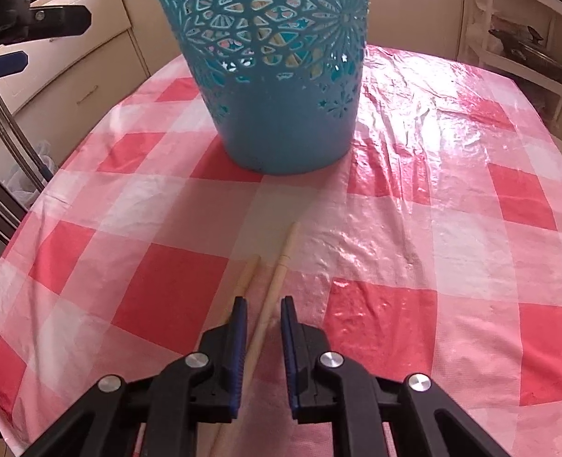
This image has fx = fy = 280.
Input: Given the teal basket at [274, 67] and the surface at [132, 21], return the one farther from the camera.
Output: the surface at [132, 21]
Input: Is the bench at [450, 251] nearer the camera than the surface at [431, 342], or is it the reverse?
Output: the surface at [431, 342]
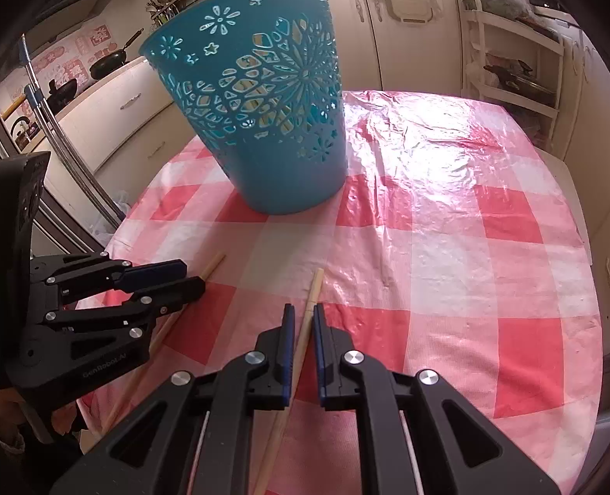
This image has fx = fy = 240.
Input: Given the surface at [330, 373] and the basket at [266, 111], return the one farther from the camera.
Output: the basket at [266, 111]
Input: Is the surface at [107, 242] nearer the camera than the surface at [292, 114], or is it the reverse?
Output: the surface at [292, 114]
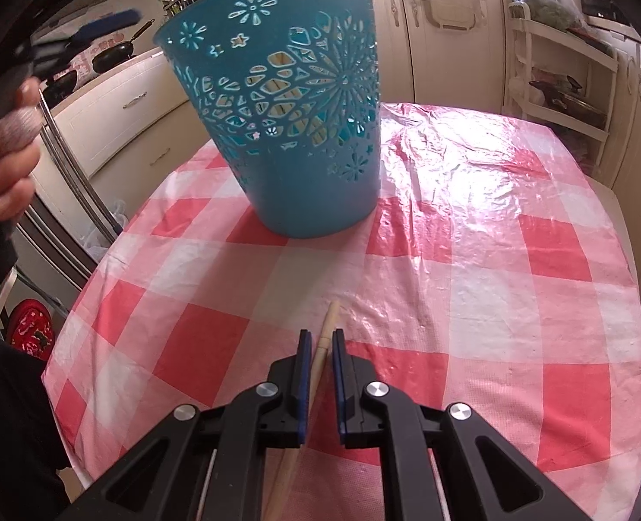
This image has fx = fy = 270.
Input: Given the teal cut-out basket at [297, 166] and the surface at [320, 54], return the one farther from the camera.
Output: the teal cut-out basket at [297, 166]
Input: Is the red-and-white checked tablecloth at [474, 253] nearer the camera than the surface at [402, 381], or is it the reverse?
Output: the surface at [402, 381]
